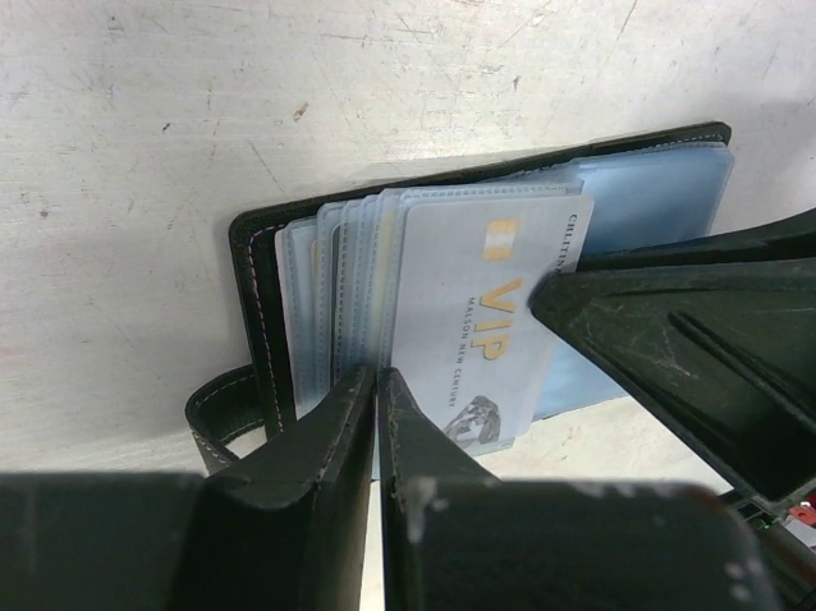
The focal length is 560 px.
Toward which side of the photo does the card holder seen at (243, 402) have to be moved to sit in line with the gripper?
Options: right | left
right
Considering only straight-line distance, is the pale credit card seen at (485, 246) within 0.025 m of the gripper's fingertips?
Options: Yes | No
No
quick one: in the image, would the pale credit card seen at (485, 246) go down or up to get to the card holder seen at (243, 402)?
Options: down | up
down
